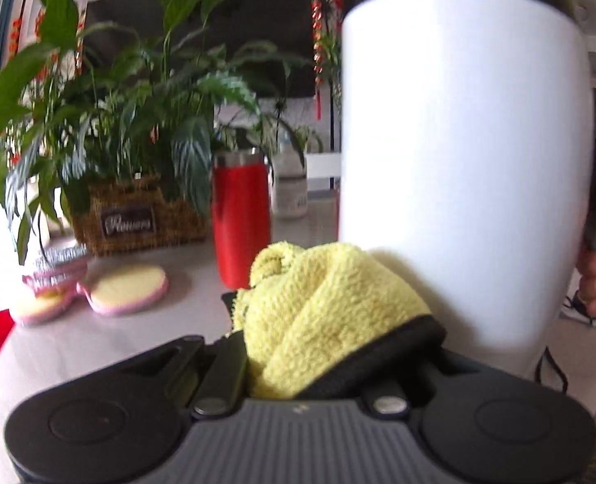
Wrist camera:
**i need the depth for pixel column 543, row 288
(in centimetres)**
8.2

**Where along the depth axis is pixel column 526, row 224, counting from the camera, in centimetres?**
7.6

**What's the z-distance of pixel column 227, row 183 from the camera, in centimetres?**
31.1

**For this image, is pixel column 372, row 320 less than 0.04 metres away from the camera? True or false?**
False

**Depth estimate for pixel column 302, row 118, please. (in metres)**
2.176

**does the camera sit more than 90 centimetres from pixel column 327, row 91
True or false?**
True

